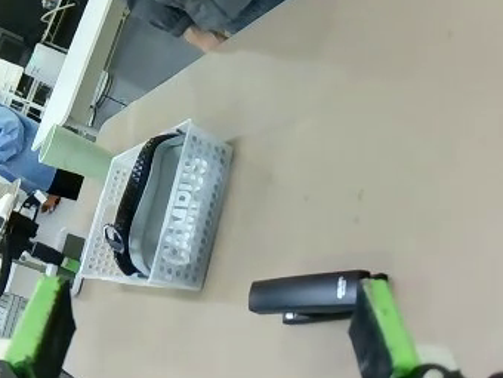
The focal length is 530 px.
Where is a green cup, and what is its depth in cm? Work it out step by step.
Location: (65, 150)
Opposite edges: (70, 171), (81, 137)
Apparent size = √((81 − 70)² + (171 − 137)²) = 36 px
Actual size ≈ 7.4 cm
Depth = focal length × actual size / apparent size = 530 × 7.4 / 36 = 108.9 cm
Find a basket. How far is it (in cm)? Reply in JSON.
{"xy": [190, 214], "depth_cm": 64.7}
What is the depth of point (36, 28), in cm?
577.9
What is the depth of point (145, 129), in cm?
105.1
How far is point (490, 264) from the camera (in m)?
0.31
